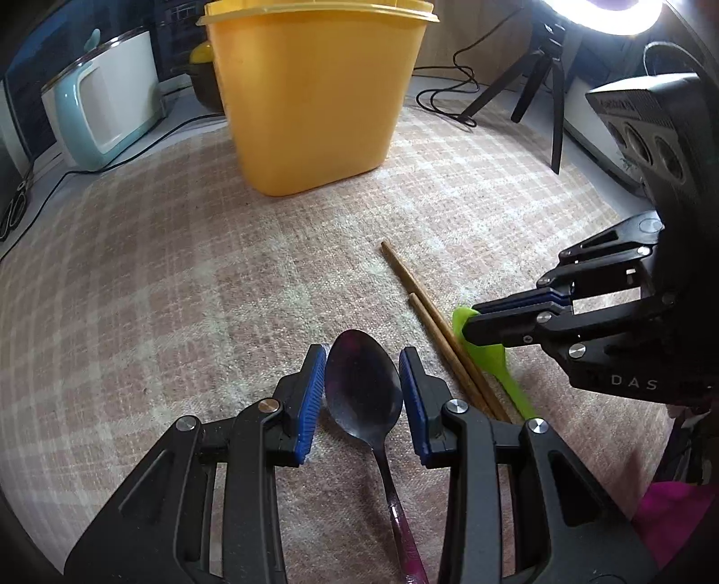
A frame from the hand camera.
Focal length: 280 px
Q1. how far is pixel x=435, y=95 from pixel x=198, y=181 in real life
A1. 0.361 m.

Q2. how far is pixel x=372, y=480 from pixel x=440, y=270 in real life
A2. 0.129 m.

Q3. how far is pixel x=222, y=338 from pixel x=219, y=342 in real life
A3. 0.003 m.

